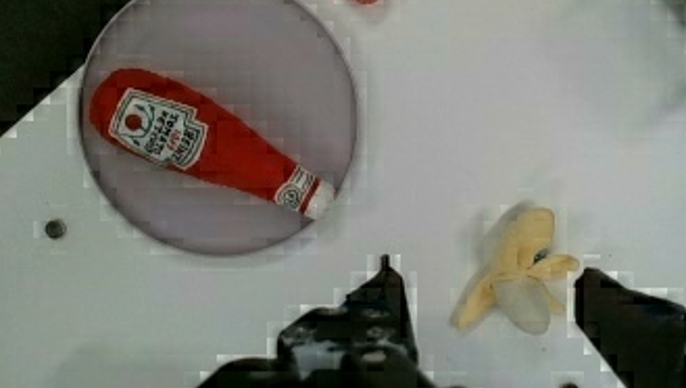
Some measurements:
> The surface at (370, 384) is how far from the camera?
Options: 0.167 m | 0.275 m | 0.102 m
0.102 m
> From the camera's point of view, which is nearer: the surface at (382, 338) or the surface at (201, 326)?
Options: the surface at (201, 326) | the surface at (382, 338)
the surface at (382, 338)
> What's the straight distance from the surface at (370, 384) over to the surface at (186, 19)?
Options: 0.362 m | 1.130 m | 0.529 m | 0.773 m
0.529 m
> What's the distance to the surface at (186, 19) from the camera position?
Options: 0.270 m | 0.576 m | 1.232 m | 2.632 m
0.576 m
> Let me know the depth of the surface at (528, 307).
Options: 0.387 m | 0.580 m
0.580 m
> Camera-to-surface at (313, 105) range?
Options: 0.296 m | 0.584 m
0.584 m
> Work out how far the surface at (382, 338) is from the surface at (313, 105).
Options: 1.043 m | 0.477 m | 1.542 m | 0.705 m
0.477 m
